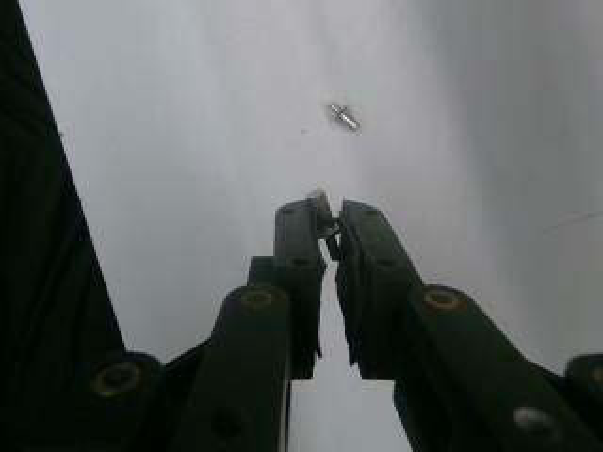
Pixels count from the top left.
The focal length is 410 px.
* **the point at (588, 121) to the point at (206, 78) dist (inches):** 7.0
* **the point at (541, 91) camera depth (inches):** 7.3
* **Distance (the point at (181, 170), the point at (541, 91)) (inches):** 6.8
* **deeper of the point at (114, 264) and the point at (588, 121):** point at (114, 264)
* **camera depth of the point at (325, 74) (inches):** 7.8
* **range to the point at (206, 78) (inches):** 8.0
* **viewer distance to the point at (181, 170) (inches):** 8.1
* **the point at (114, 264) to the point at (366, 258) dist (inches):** 6.6
